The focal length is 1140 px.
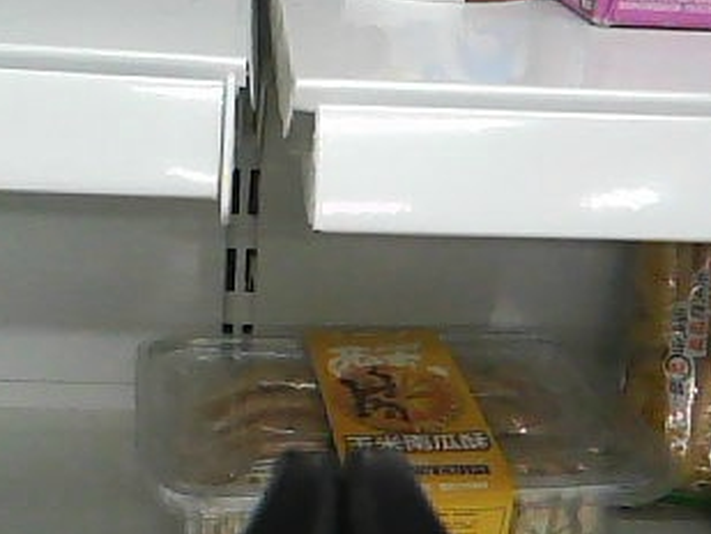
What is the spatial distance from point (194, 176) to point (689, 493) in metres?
0.445

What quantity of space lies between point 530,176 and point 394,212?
0.032m

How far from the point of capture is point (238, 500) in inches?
18.57

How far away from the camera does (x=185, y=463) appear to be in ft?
1.614

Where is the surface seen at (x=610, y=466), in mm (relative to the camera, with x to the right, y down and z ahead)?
(114, 89, 511)

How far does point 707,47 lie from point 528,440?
24.5cm

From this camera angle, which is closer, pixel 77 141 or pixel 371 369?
pixel 77 141

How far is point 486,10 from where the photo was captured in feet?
1.187

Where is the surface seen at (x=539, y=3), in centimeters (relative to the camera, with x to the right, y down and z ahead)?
(6.1, -8.7, 37.6)

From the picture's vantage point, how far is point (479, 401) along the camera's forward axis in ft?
1.800

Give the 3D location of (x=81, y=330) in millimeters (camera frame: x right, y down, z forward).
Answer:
(-161, 37, 670)

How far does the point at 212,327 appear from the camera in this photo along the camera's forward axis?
2.219 ft

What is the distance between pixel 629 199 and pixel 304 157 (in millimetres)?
74

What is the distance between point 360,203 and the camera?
0.830ft

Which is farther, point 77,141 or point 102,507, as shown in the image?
point 102,507

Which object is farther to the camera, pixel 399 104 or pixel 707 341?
pixel 707 341

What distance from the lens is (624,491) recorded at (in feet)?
1.637

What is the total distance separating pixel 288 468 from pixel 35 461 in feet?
1.823

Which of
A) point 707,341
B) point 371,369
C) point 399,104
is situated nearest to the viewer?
point 399,104

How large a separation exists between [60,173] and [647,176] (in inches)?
5.34

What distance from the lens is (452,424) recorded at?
51.8 cm

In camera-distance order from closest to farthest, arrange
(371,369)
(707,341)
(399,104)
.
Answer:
(399,104), (371,369), (707,341)

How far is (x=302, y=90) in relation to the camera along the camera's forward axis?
25.6cm
